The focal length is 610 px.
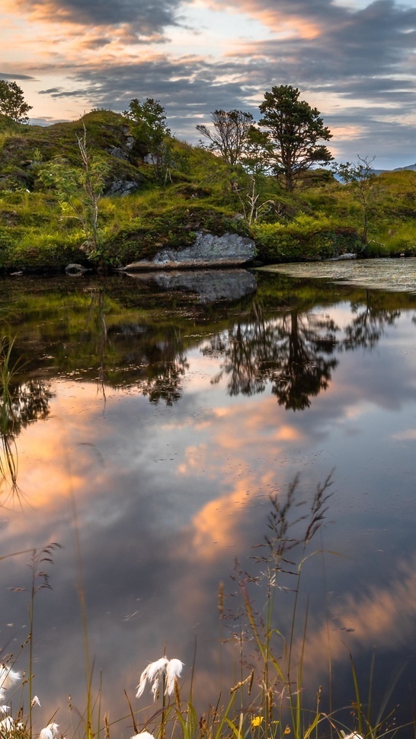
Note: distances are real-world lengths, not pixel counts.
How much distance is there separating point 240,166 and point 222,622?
3547 centimetres

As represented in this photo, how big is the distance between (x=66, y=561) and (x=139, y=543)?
0.61 metres

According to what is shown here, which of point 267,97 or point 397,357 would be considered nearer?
point 397,357

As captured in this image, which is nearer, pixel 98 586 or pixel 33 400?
pixel 98 586

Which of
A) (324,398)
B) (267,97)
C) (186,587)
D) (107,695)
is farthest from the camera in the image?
(267,97)

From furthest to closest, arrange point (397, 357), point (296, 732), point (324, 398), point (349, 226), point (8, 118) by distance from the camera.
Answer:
point (8, 118) → point (349, 226) → point (397, 357) → point (324, 398) → point (296, 732)

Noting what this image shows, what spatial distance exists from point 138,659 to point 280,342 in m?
10.1

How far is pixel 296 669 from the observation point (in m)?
3.53

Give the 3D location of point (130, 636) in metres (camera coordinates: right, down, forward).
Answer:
(-0.49, 1.70, 3.92)

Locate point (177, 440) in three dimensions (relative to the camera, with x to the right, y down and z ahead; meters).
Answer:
(-0.38, 0.89, 7.72)

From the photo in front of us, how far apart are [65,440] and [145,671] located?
5.85 metres

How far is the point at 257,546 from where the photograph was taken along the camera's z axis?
4.95 meters

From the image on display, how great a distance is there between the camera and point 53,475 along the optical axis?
6626 mm

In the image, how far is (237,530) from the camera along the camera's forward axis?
17.3ft

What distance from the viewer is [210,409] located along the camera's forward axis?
895 cm

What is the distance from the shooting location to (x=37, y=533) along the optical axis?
5.30m

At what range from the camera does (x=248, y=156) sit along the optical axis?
40117 millimetres

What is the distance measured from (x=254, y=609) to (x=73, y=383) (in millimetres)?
6950

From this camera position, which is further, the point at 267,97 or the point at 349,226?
the point at 267,97

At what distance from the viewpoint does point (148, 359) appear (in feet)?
40.0

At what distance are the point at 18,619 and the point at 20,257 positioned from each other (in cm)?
2727

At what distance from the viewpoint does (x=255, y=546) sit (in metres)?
4.95

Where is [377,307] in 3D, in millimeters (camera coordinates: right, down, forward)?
(5001, -1856, 17784)
